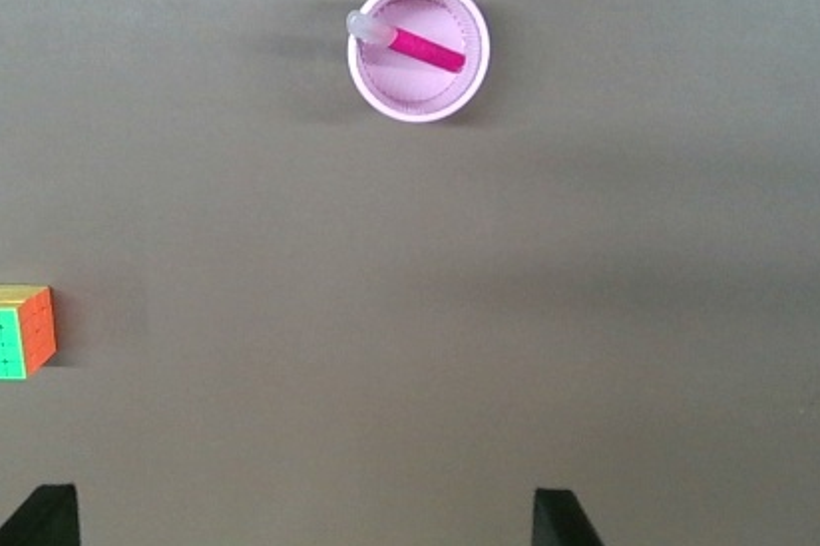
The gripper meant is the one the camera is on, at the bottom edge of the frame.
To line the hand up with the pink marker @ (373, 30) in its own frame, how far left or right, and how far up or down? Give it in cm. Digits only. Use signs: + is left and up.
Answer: (-2.2, 16.6)
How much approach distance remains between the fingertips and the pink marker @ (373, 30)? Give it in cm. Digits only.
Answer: 33.0
